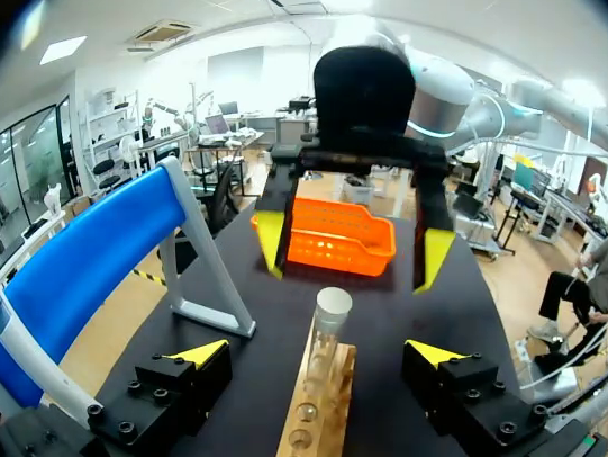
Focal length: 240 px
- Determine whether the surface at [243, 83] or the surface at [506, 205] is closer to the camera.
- The surface at [506, 205] sits closer.
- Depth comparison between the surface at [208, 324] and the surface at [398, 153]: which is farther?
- Probably the surface at [208, 324].
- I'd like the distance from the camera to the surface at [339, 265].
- 0.478 m from the camera.
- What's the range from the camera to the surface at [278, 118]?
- It's roughly 4.175 m from the lens.
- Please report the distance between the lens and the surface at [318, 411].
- Somewhere near 0.178 m.
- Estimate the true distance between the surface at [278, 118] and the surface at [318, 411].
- Straight line: 4.619 m.
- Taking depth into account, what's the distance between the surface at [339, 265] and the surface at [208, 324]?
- ~0.279 m
